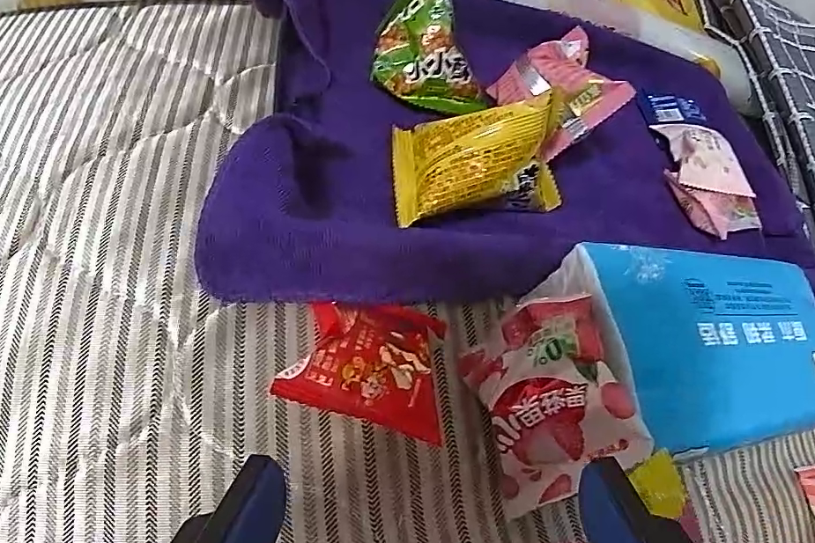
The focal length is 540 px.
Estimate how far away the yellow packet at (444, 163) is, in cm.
23.8
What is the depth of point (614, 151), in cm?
31.4
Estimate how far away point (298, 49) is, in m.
0.25
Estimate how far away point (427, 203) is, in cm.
21.7
